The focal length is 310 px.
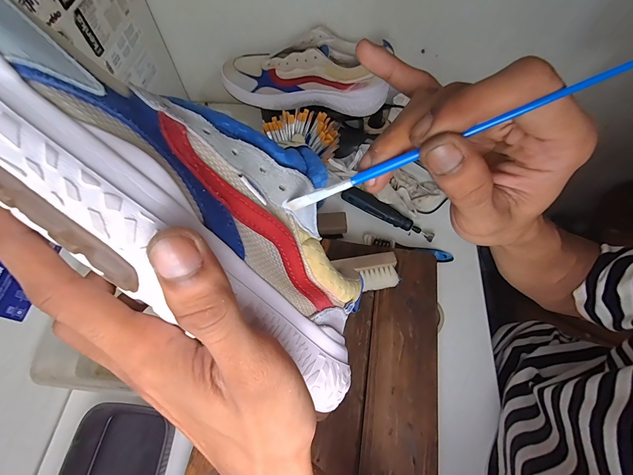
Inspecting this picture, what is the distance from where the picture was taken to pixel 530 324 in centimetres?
53.2

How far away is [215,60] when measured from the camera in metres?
0.633

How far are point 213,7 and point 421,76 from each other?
21.46 inches

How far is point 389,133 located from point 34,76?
13.4 cm

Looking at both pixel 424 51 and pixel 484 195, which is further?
pixel 424 51

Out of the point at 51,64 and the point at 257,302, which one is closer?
the point at 51,64

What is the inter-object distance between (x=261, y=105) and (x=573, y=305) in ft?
1.795

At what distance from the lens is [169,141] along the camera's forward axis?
0.128 meters

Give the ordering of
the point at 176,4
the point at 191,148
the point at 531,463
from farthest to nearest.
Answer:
the point at 176,4
the point at 531,463
the point at 191,148

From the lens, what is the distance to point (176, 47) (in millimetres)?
609

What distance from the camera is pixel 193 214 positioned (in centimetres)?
12.1

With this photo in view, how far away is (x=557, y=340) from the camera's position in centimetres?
47.6

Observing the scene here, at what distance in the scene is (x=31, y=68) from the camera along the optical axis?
93 millimetres

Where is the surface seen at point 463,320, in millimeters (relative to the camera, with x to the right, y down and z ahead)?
(226, 127, 477)

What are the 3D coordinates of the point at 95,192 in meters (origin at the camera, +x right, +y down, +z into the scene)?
(-0.065, -0.013, 0.092)

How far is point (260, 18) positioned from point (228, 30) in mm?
70

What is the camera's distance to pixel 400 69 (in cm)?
17.5

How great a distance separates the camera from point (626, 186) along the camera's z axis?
0.768 m

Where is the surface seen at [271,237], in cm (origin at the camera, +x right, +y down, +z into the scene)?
(-2.4, 0.0, 16.9)

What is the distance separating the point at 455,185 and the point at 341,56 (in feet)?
1.682

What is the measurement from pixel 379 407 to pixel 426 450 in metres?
0.070

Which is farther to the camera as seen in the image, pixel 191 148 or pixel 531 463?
pixel 531 463

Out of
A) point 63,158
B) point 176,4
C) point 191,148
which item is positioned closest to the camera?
point 63,158
